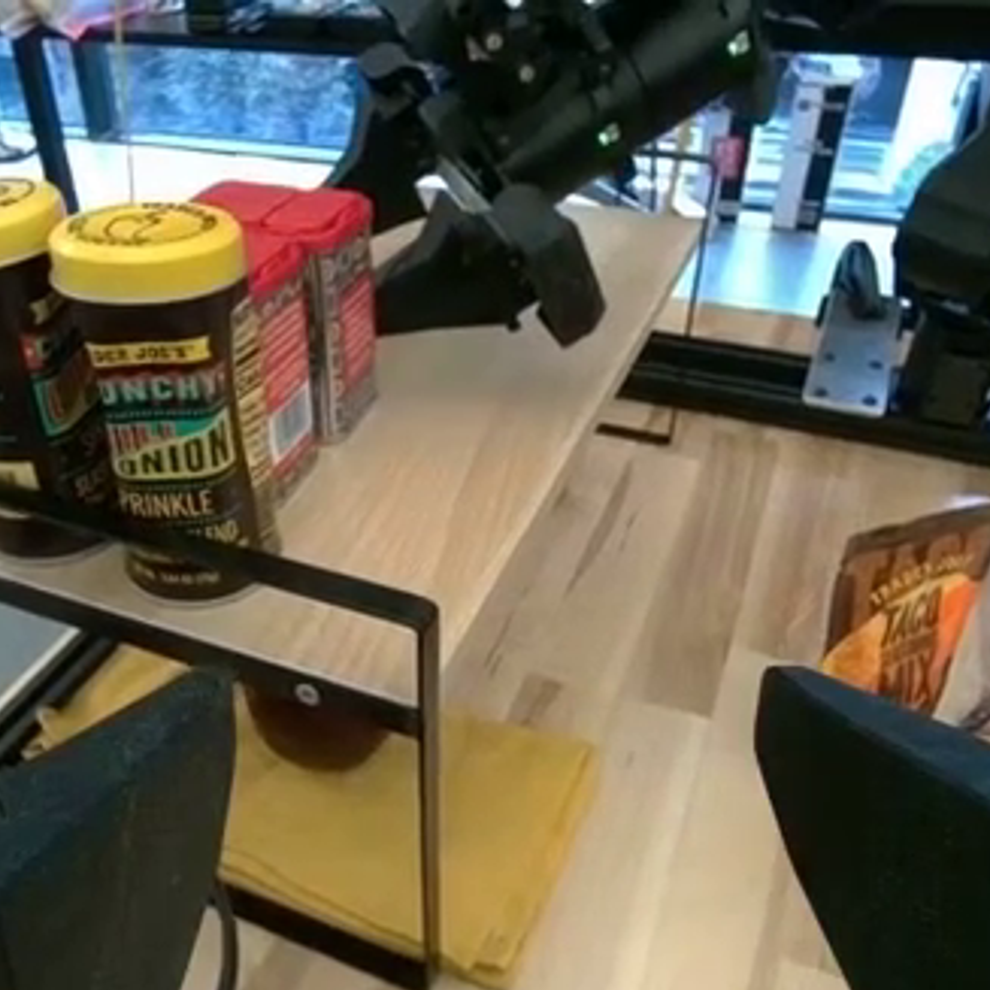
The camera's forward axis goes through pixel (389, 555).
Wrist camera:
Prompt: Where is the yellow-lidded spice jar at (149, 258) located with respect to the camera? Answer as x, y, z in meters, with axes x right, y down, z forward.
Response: (-0.059, -0.072, 0.237)

